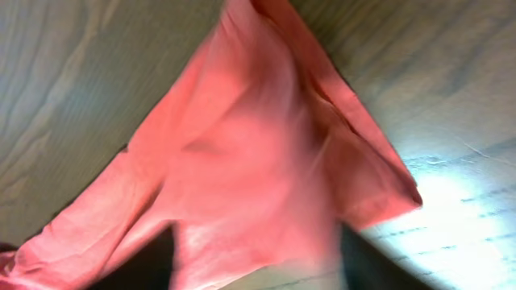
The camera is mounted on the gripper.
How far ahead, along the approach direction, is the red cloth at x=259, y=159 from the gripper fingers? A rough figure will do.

The red cloth at x=259, y=159 is 9 cm ahead.

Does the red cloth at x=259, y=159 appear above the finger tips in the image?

Yes.

